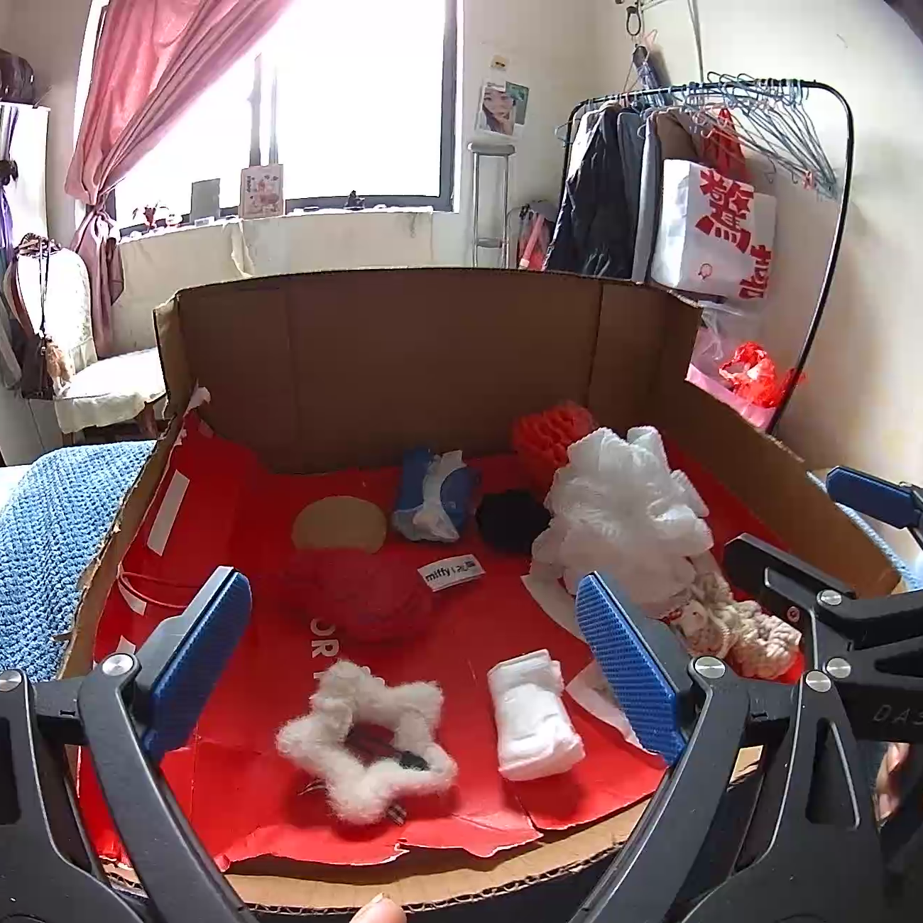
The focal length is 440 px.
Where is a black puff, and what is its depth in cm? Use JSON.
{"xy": [511, 519], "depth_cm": 23.1}
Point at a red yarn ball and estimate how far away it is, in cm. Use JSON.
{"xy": [358, 593], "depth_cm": 17.9}
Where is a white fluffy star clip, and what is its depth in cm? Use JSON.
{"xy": [369, 746], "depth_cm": 13.5}
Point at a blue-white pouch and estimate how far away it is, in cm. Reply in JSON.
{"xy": [433, 494], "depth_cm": 25.1}
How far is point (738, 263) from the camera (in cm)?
76.3
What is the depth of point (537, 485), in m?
0.264
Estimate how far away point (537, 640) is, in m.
0.186
